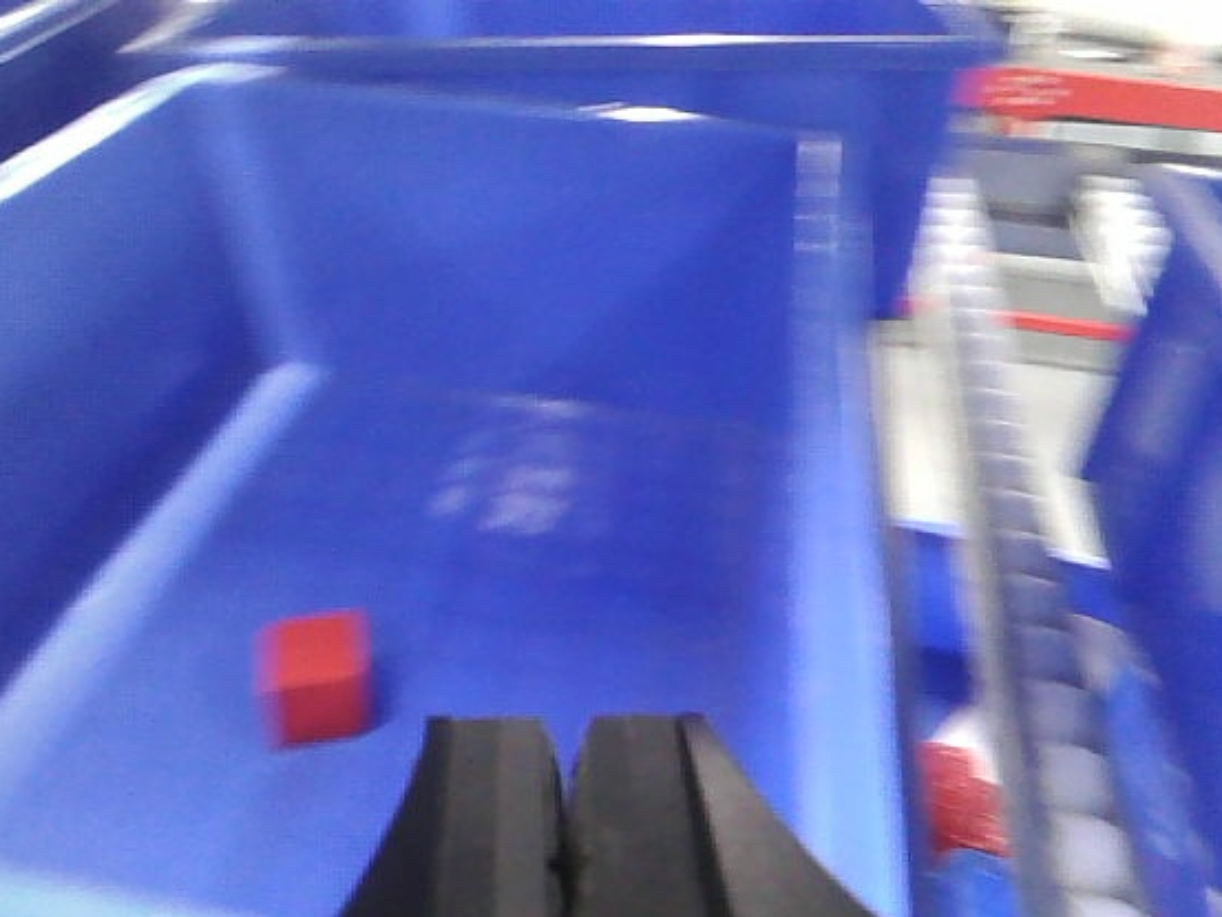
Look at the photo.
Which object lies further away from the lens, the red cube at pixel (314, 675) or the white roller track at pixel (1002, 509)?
The white roller track is further.
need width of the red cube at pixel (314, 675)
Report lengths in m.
0.042 meters wide.
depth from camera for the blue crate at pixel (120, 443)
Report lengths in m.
About 0.533 meters.
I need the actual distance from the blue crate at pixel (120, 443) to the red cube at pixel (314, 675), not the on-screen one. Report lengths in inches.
Looks like 7.7 inches.
